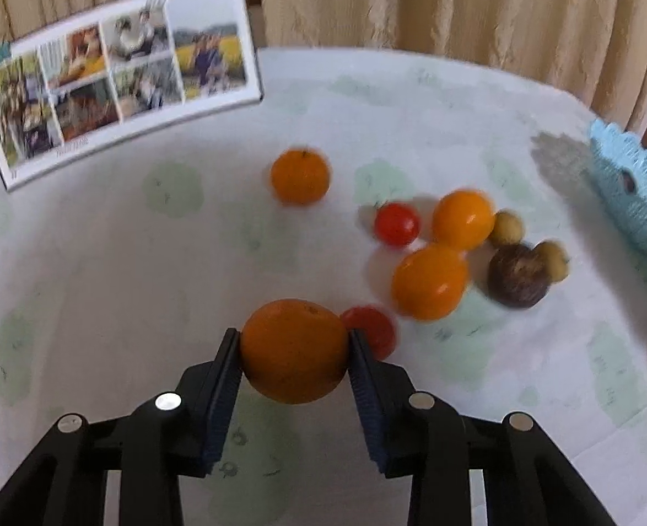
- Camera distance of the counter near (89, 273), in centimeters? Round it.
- 17cm.
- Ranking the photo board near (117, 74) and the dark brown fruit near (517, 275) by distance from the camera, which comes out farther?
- The photo board.
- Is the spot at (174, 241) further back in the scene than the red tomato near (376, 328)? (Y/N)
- Y.
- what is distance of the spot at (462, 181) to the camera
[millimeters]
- 249mm.
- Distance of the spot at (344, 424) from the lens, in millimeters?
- 135mm.
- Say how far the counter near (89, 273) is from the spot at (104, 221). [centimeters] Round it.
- 5cm.
